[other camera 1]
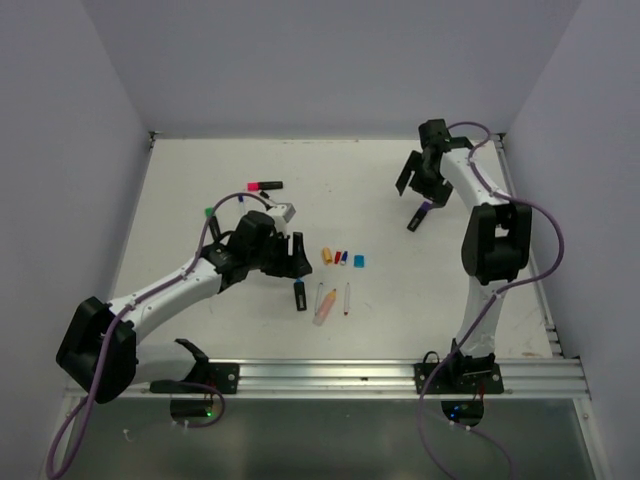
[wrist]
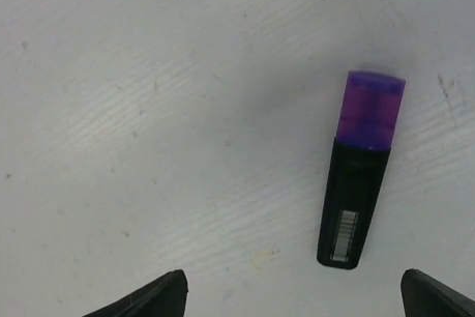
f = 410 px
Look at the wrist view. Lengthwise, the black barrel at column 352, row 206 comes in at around 103 millimetres.
